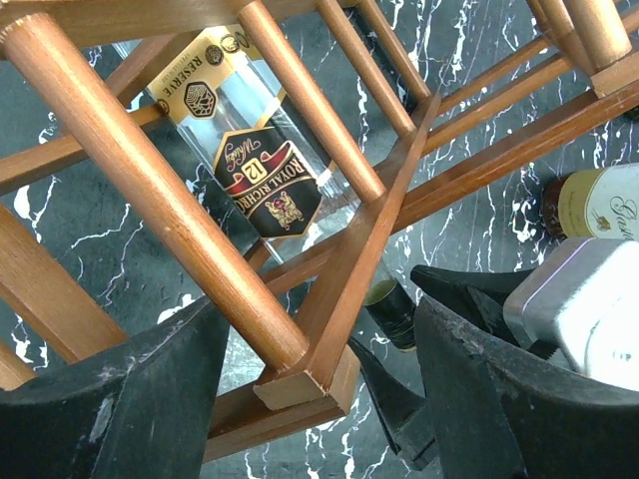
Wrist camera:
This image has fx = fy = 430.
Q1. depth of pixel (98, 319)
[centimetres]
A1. 14.0

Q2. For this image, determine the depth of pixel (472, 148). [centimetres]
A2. 40.4

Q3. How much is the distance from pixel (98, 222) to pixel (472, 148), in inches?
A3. 12.7

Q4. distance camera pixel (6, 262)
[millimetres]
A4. 127

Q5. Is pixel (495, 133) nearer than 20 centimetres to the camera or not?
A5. No.

